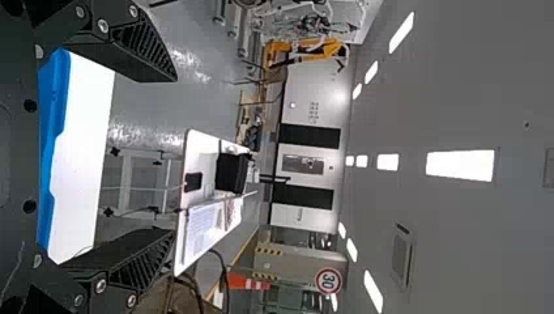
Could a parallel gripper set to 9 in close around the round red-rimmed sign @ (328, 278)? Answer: No
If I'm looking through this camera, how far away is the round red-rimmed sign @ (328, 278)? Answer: I'd say 4744 mm.
